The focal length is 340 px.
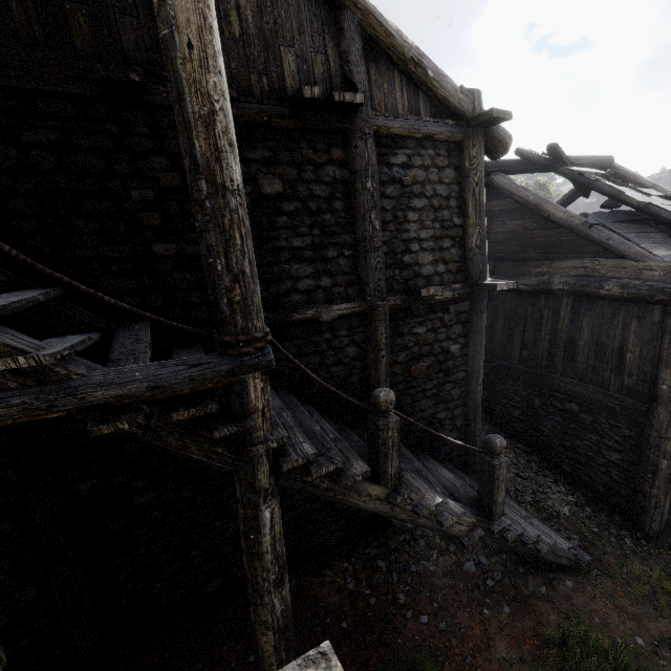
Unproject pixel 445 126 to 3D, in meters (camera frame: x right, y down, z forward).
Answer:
(1.92, -3.67, 5.89)

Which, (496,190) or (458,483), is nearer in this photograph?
(458,483)

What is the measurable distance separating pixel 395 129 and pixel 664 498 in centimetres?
876

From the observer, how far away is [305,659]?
105 centimetres

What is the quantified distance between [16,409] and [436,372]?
6290 millimetres

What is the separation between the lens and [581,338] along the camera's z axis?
791cm

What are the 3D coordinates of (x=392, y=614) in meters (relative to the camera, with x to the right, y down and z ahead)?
(0.95, 4.64, 5.57)

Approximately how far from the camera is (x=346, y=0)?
4.77m

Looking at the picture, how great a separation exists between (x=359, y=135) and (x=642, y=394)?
299 inches

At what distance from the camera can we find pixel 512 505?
6.93 metres

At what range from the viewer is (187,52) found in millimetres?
2393

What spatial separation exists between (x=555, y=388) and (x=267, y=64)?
30.1 feet

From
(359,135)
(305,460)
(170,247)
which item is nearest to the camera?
(305,460)

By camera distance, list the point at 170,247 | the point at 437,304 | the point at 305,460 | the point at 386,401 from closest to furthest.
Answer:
1. the point at 305,460
2. the point at 386,401
3. the point at 170,247
4. the point at 437,304

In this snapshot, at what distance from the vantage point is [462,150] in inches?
243

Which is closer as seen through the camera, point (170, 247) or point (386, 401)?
point (386, 401)

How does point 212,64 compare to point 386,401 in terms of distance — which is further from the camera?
point 386,401

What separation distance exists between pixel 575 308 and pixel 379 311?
549cm

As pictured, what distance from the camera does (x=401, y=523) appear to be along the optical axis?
714cm

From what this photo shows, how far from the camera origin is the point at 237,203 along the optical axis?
2713 mm

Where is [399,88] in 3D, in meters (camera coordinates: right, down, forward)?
(1.06, -4.07, 5.53)

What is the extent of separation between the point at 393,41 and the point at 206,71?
165 inches

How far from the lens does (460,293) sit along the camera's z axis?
665cm
